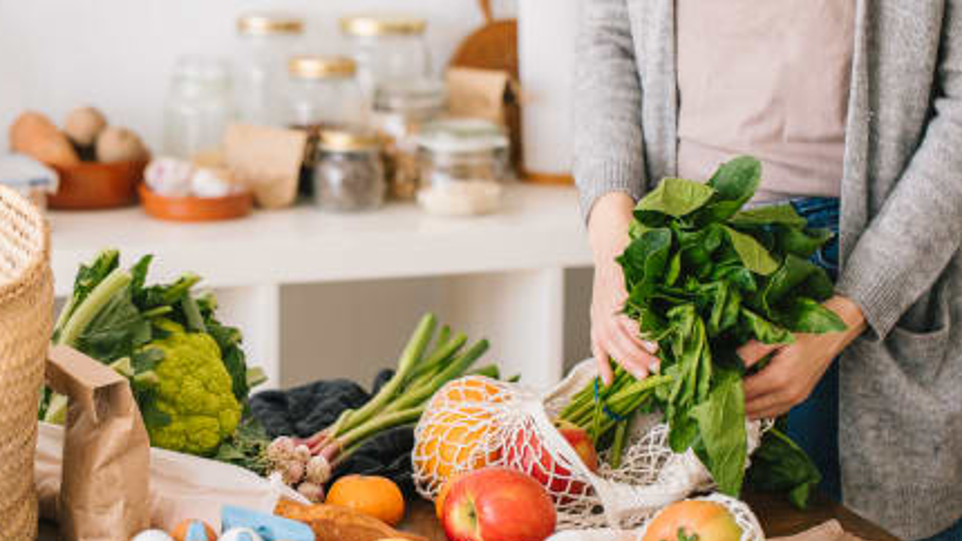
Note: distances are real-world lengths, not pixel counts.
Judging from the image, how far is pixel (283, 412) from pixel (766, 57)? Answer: About 66 centimeters.
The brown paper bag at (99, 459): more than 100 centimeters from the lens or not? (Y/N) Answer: Y.
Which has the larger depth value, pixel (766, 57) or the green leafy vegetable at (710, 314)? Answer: Pixel (766, 57).
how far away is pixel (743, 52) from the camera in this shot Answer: About 245 centimeters.
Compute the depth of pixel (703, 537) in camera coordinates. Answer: About 185 centimeters.
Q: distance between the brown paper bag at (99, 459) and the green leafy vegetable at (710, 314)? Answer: About 58 centimeters.
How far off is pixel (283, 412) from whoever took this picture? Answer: About 240 centimeters.
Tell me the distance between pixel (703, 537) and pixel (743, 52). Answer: About 79 centimeters.
